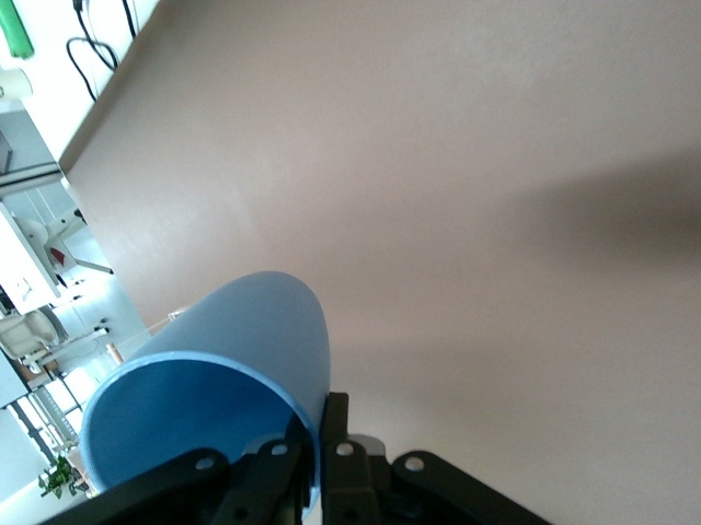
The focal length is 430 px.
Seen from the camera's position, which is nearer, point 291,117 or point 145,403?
point 145,403

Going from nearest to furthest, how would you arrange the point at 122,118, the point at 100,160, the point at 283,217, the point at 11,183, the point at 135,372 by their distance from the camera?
the point at 135,372 → the point at 283,217 → the point at 122,118 → the point at 100,160 → the point at 11,183

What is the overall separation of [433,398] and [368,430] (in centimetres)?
19.8

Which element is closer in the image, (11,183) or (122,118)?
(122,118)

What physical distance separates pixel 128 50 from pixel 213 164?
0.248m

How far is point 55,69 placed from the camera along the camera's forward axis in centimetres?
92.6

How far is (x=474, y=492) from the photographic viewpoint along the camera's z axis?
0.098 meters

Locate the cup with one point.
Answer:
(219,371)

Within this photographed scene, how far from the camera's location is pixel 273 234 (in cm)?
66.7

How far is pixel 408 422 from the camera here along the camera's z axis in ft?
2.160

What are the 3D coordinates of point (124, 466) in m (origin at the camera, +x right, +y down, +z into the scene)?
(-0.080, 0.071, 0.147)

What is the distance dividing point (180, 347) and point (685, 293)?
0.381 m

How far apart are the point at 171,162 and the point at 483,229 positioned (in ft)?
1.962

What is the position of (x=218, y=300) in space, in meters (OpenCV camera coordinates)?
(-0.051, 0.014, 0.161)

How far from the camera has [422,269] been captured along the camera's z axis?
50.4cm

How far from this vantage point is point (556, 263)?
1.298ft

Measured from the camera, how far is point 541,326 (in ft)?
1.428

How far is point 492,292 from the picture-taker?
455 mm
